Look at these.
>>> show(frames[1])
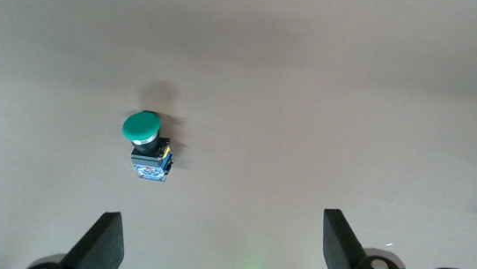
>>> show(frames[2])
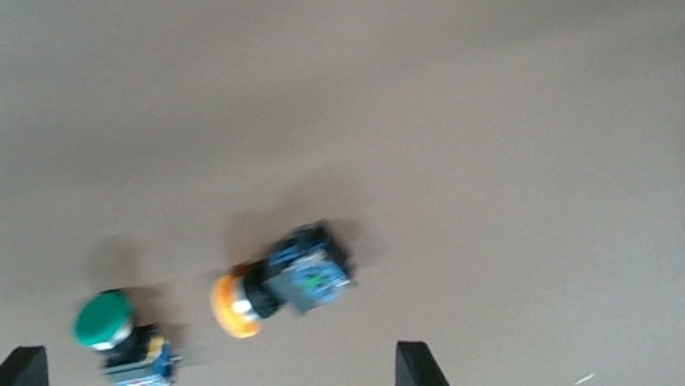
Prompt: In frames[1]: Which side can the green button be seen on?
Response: left

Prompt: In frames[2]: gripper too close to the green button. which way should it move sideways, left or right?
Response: right

